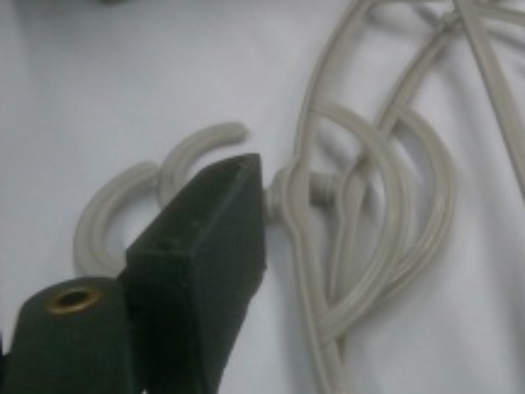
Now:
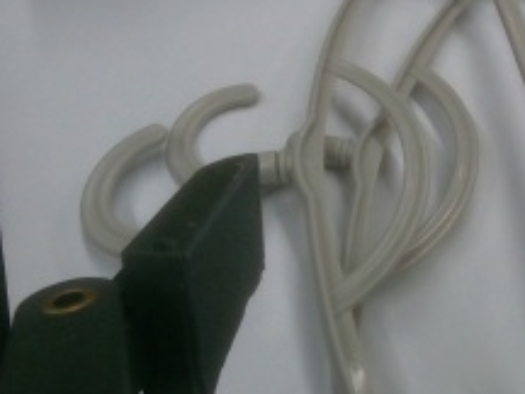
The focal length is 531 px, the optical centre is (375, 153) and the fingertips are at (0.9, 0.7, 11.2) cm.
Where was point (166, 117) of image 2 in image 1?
[157, 154]
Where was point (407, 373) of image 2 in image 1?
out of view
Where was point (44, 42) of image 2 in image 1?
[36, 78]
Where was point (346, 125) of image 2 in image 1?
[330, 162]
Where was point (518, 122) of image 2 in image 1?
[493, 158]
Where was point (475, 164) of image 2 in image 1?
[452, 198]
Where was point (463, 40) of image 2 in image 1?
[440, 79]
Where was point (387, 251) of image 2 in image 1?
[370, 282]
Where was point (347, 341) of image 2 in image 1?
[331, 371]
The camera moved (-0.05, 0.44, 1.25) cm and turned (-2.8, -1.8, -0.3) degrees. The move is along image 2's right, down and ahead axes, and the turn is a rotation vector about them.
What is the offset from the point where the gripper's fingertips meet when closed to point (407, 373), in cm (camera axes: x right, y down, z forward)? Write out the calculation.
In image 1: out of view, so can't triangulate
Depth ≈ 17.9 cm
Right of the camera = (x - centre x) * depth / focal length = (407 - 375) * 17.9 / 531 = 1.1 cm
Down from the camera = (y - centre y) * depth / focal length = (373 - 153) * 17.9 / 531 = 7.4 cm
From the fingertips = (right, down, depth) - fingertips = (1.1, 7.4, 17.9) - (0.9, 0.7, 11.2) = (0.2, 6.7, 6.7) cm
Between the fingers? no
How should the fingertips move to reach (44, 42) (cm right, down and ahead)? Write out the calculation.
In image 1: (36, 78)
Lens distortion: small, but the parallax is too slight for a reliable depth
Depth ≈ 27.2 cm
Right of the camera = (x - centre x) * depth / focal length = (44 - 375) * 27.2 / 531 = -17.0 cm
Down from the camera = (y - centre y) * depth / focal length = (42 - 153) * 27.2 / 531 = -5.7 cm
From the fingertips = (right, down, depth) - fingertips = (-17.0, -5.7, 27.2) - (0.9, 0.7, 11.2) = (-17.9, -6.4, 16.0) cm
Between the fingers? no
